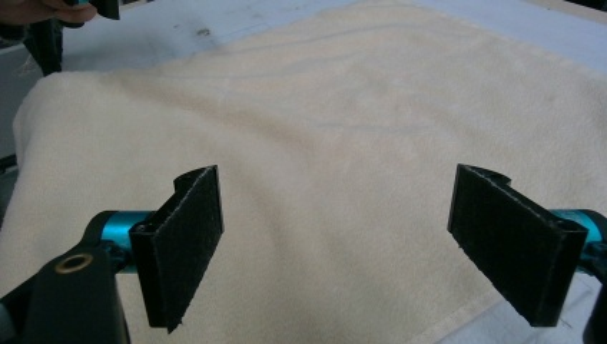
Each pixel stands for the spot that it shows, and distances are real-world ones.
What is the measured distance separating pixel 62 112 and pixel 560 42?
48.1 cm

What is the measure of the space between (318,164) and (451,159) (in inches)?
3.52

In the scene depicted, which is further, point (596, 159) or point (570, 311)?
point (596, 159)

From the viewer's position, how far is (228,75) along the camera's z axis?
313mm

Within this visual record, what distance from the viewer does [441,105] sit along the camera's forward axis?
247mm

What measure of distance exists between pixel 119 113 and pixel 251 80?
0.415 feet

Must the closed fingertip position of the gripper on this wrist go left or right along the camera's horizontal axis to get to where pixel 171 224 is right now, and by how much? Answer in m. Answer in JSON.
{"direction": "left", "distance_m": 0.039}

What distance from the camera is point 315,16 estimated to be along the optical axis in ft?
1.26

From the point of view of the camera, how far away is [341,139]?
0.763 ft

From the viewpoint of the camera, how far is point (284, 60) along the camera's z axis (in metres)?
0.32

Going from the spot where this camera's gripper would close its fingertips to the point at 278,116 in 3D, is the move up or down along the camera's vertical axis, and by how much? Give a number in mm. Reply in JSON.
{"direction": "up", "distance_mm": 52}

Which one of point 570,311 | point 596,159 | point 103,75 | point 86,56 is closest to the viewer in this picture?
point 570,311

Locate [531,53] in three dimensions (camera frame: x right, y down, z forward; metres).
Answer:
(0.209, -0.107, 0.282)

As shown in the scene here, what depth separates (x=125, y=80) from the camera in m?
0.33

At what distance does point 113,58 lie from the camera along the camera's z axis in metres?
0.37

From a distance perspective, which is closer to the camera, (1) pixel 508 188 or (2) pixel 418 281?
(1) pixel 508 188

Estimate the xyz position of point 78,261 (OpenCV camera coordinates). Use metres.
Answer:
(-0.045, 0.018, 0.062)

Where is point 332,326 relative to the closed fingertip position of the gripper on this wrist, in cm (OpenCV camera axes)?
(0.5, 6.7, 3.5)

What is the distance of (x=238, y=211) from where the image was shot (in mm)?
198

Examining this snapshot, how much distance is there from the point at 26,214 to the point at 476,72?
368 mm

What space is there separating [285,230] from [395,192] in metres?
0.07

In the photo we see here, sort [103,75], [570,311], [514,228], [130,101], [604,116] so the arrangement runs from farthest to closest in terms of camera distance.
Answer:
1. [103,75]
2. [130,101]
3. [604,116]
4. [570,311]
5. [514,228]

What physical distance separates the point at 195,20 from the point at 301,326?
0.42m

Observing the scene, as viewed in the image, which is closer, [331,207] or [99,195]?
[331,207]

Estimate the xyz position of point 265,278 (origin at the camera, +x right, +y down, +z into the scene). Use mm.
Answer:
(-20, 57, 166)

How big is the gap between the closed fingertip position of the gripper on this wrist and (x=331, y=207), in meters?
0.08

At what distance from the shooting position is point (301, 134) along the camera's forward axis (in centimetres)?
24.1
